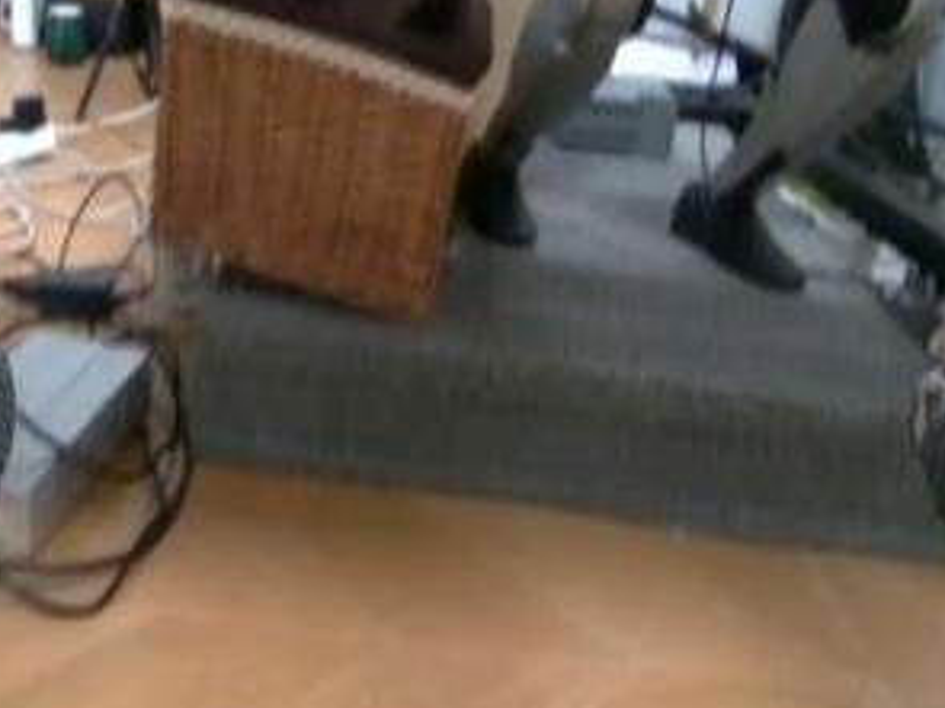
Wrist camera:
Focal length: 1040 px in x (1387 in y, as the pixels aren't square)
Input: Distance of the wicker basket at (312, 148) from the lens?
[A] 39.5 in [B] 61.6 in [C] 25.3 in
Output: A
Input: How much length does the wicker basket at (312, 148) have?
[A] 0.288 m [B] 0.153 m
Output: A
